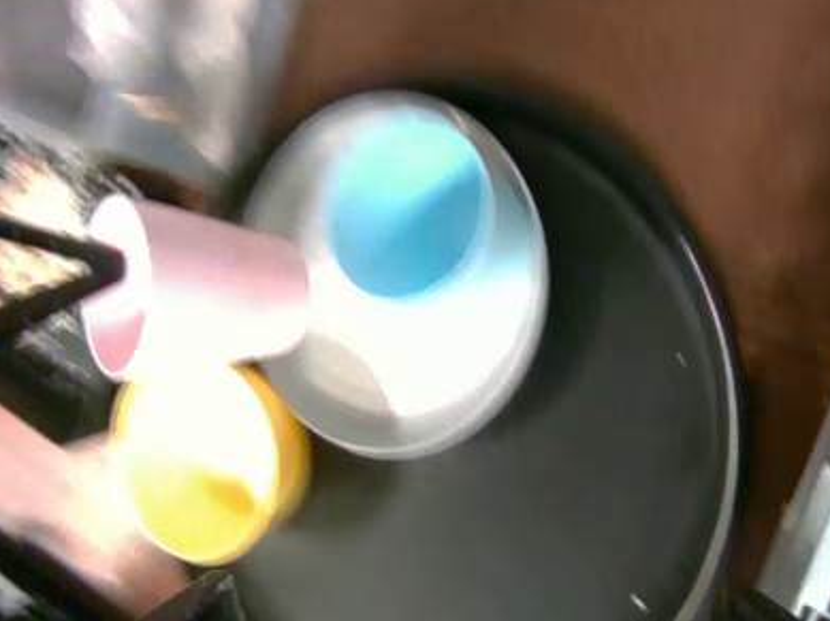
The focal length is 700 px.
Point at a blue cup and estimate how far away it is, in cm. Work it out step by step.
Position in the image: (406, 199)
Opposite edges: (409, 112), (409, 295)
Span in the image = 295 - 112 = 183 px
Real span ≈ 7.4 cm
Distance = focal length × real span / span in the image = 700 × 7.4 / 183 = 28.3 cm
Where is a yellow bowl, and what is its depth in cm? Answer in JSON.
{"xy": [212, 440], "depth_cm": 44.3}
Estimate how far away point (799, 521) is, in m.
0.261
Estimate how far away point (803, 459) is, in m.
0.302
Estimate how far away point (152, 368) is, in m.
0.309
